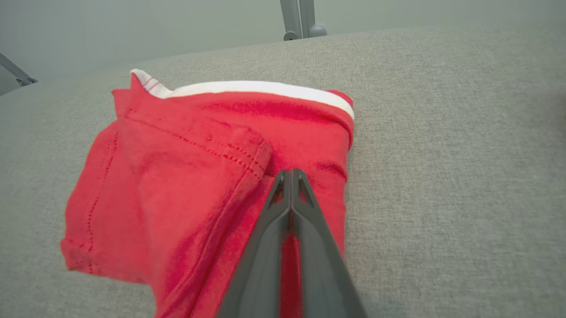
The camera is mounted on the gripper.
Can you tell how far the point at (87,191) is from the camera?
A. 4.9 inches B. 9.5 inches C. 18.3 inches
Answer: A
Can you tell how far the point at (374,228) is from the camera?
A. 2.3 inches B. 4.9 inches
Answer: B
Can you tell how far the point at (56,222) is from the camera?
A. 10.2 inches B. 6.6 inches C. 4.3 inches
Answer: B
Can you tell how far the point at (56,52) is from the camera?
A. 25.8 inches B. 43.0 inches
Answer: A
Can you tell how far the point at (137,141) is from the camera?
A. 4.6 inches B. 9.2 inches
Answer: A
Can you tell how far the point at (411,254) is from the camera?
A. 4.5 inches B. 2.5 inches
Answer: A
